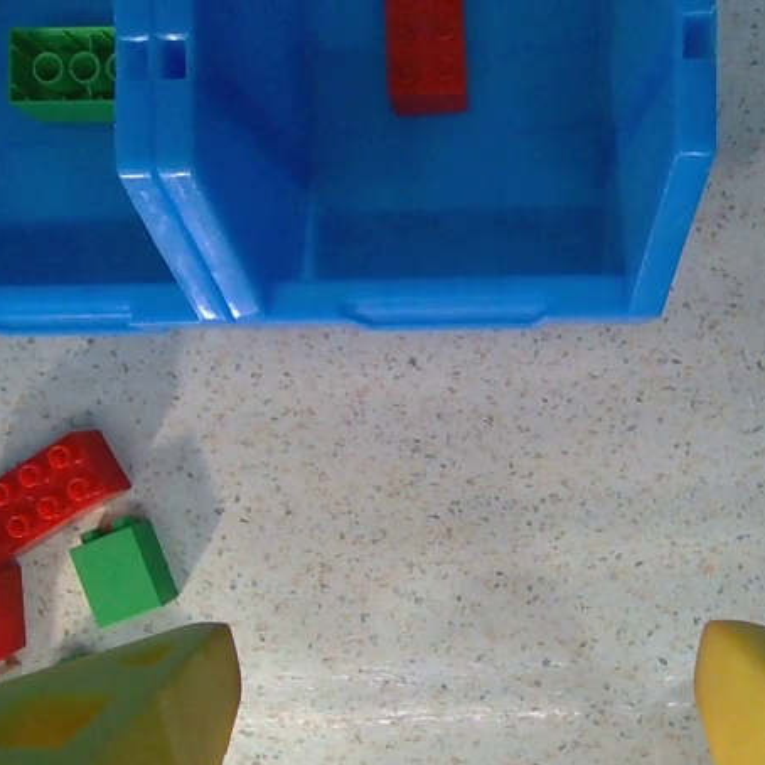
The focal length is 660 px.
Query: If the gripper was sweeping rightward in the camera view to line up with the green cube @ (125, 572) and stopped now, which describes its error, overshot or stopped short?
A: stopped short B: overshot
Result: B
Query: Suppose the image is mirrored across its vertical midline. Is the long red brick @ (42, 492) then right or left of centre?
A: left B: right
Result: B
